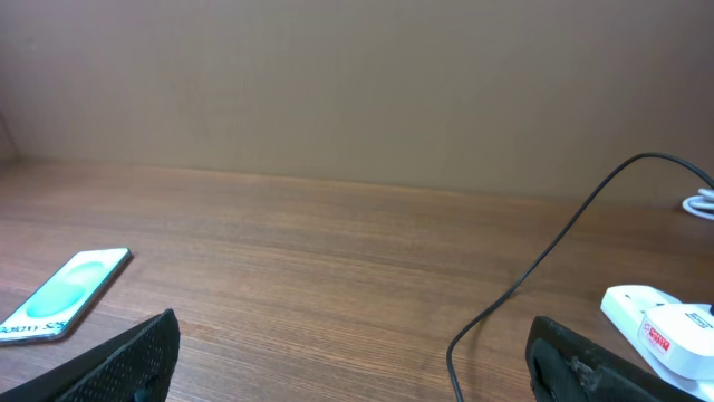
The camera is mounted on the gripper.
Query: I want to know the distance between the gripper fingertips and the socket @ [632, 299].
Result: 34.4 centimeters
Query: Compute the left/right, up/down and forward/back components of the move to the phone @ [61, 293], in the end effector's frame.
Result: left by 31.6 centimeters, down by 18.0 centimeters, forward by 23.5 centimeters
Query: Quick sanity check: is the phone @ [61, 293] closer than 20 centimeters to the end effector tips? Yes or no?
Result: no
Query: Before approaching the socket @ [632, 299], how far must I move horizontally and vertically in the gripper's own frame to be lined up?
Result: right by 25.0 centimeters, down by 14.5 centimeters
